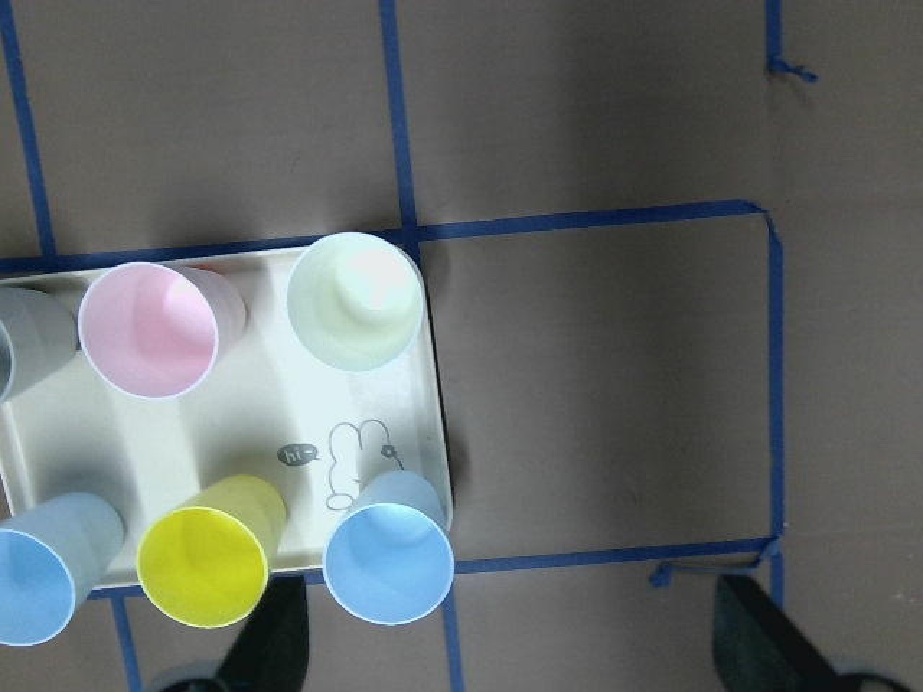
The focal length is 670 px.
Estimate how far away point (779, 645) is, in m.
0.116
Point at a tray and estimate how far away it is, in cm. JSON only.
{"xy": [286, 418], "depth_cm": 46.2}
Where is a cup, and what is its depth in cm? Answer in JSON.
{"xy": [59, 547], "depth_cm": 39.5}
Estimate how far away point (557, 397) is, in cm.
46.1
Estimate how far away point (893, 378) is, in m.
0.458
